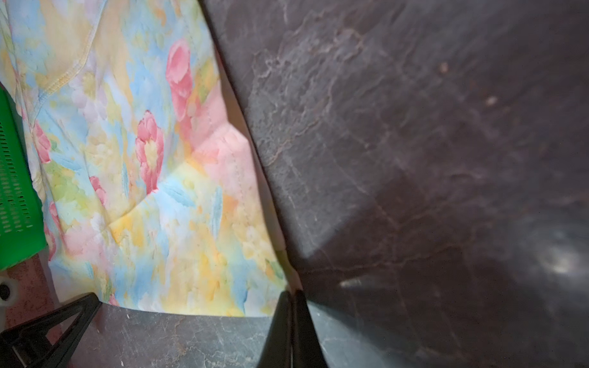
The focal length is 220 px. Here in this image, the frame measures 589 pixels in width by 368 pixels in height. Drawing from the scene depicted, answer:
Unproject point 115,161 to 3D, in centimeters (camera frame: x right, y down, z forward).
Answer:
(-14.9, -1.7, 17.5)

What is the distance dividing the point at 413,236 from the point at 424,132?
3.1cm

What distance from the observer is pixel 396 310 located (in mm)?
80

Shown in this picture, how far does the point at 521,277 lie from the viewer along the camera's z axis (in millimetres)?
61

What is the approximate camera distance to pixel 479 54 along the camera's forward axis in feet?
0.186

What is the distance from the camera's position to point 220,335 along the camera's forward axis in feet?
0.470

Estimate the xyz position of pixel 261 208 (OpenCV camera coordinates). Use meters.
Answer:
(-0.016, 0.011, 0.102)

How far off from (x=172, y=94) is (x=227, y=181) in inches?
2.31

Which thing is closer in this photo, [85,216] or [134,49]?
[134,49]

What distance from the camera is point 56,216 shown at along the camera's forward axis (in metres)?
0.283

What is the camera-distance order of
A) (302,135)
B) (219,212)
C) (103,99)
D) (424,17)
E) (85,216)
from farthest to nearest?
(85,216) > (103,99) > (219,212) > (302,135) > (424,17)

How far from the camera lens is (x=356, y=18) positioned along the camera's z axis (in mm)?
70

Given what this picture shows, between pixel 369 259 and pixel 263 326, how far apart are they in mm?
75

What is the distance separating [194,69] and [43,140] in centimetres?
27.9

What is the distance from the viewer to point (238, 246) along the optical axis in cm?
11.4

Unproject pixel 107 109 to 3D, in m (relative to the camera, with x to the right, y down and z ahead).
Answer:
(-0.148, -0.056, 0.165)

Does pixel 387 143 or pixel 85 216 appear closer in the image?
pixel 387 143

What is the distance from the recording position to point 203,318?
151 millimetres

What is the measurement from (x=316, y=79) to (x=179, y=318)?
19.1 centimetres

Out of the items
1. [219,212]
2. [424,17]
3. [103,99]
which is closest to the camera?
[424,17]

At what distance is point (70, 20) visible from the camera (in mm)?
168

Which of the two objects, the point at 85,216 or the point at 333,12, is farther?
the point at 85,216

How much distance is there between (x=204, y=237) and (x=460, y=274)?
0.396ft
